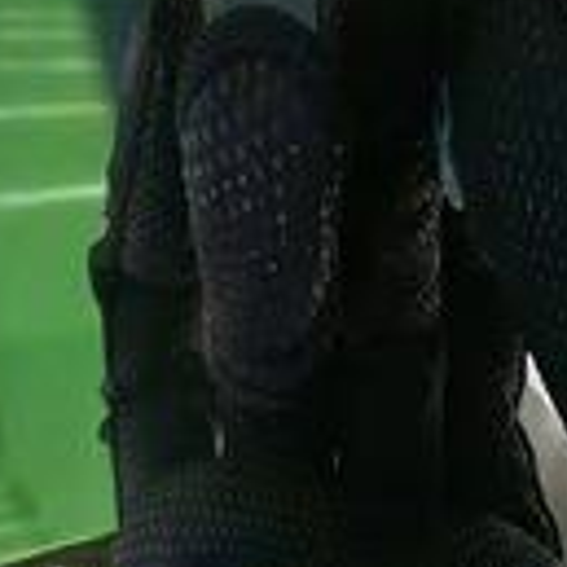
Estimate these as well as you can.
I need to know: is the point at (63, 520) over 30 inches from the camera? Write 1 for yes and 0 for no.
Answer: 1
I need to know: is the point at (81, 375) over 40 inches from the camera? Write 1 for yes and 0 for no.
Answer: 1
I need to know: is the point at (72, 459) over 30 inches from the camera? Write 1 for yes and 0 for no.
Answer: 1
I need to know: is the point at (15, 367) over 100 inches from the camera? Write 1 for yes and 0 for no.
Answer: 0
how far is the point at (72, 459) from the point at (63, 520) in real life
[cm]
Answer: 10.7 centimetres
